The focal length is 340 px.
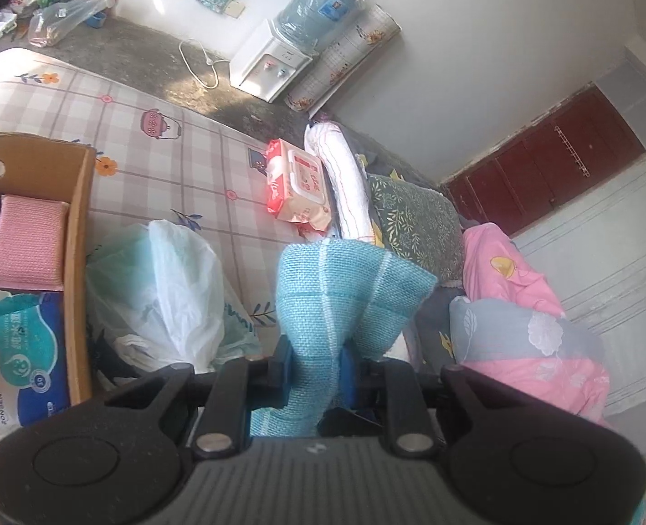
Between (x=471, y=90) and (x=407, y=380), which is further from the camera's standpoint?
(x=471, y=90)

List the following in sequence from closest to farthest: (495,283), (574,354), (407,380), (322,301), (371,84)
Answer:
1. (407,380)
2. (322,301)
3. (574,354)
4. (495,283)
5. (371,84)

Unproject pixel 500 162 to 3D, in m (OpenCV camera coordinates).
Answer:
(1.612, -0.908, 2.690)

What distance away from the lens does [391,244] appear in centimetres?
66.6

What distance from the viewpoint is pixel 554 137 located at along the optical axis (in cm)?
230.1

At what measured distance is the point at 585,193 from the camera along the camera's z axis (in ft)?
6.896

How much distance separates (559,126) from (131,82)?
3106 mm

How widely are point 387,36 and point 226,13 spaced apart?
0.867 m

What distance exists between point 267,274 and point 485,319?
497 millimetres

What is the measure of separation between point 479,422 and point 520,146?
321.4 cm

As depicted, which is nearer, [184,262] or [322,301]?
[322,301]

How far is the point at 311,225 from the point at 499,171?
2.747 m

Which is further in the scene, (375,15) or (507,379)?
(375,15)

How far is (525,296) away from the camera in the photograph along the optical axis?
838mm

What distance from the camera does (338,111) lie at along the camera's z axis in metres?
2.137

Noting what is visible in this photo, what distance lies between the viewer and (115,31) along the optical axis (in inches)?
44.13

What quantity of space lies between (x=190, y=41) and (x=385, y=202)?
61.70 inches

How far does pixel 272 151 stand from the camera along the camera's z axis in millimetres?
620

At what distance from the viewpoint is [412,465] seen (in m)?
0.051

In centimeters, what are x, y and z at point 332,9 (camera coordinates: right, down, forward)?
(5.3, -118.4, 127.3)

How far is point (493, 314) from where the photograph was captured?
691 mm

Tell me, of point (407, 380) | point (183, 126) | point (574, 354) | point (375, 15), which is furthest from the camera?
point (375, 15)

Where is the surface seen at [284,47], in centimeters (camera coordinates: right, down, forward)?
(-18.4, -104.8, 141.8)
